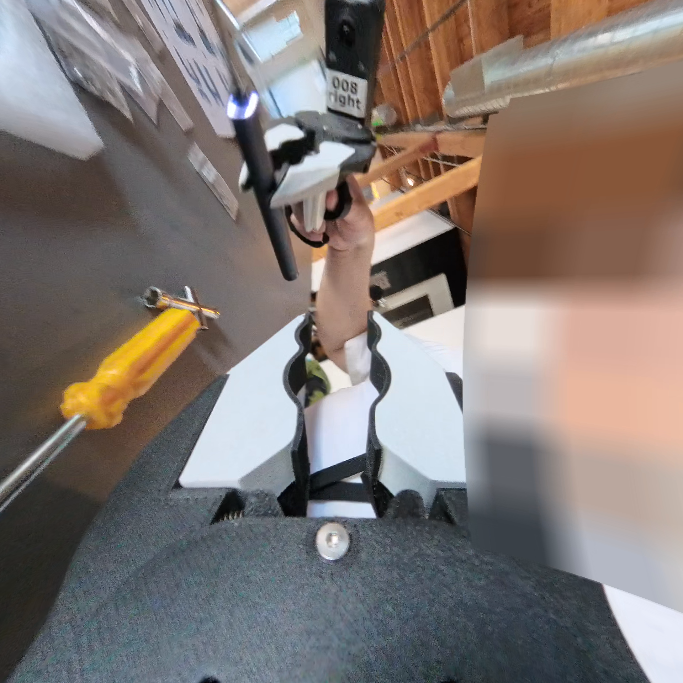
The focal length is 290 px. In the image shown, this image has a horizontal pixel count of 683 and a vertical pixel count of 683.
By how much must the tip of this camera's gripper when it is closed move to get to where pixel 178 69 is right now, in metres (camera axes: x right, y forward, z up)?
(-0.171, 0.149, 0.272)

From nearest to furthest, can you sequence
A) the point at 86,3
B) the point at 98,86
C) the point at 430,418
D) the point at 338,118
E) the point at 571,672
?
the point at 571,672 < the point at 430,418 < the point at 98,86 < the point at 86,3 < the point at 338,118

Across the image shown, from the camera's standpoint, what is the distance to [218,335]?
18.8 cm

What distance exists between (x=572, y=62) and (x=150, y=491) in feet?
8.726

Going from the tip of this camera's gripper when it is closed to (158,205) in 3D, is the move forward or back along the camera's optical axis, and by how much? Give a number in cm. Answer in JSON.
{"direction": "forward", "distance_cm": 2.8}

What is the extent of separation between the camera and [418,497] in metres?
0.060

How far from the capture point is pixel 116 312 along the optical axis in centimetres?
12.4

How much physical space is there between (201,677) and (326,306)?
421mm

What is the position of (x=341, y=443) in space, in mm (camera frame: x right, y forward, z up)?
(0, 247, -88)

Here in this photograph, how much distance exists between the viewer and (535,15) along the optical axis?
99.05 inches

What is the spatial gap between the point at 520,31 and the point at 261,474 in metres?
4.379

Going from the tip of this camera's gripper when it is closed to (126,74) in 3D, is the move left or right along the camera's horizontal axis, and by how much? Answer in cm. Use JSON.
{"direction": "left", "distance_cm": 12.9}

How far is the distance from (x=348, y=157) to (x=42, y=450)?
24.6 centimetres

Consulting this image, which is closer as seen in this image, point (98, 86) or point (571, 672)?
point (571, 672)

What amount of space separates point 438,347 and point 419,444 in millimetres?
326

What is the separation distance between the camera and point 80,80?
0.505 feet

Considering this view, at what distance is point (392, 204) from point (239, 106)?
2844mm

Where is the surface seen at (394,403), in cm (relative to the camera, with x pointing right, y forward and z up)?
(1.5, 8.3, -1.8)

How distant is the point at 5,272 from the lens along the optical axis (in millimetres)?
92

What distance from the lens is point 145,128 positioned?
0.200 m

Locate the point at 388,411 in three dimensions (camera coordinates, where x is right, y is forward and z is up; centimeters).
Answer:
(1.3, 8.0, -1.9)

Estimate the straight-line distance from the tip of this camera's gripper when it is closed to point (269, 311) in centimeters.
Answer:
14.9

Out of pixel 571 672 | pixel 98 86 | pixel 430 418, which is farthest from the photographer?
pixel 98 86

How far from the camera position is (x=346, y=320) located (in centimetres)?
45.0

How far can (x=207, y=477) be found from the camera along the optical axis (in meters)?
0.064

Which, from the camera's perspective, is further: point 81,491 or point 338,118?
point 338,118

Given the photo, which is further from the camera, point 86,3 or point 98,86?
point 86,3
